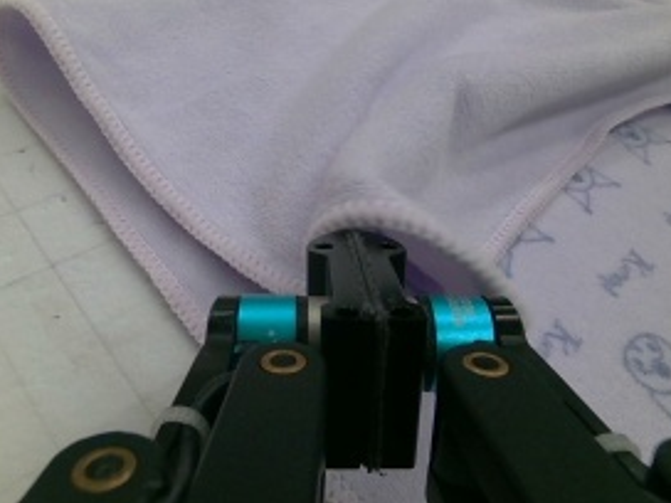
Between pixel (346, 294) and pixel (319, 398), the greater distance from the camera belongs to pixel (346, 294).
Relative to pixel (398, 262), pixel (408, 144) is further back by 71mm.
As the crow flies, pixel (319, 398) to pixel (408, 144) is 126mm.
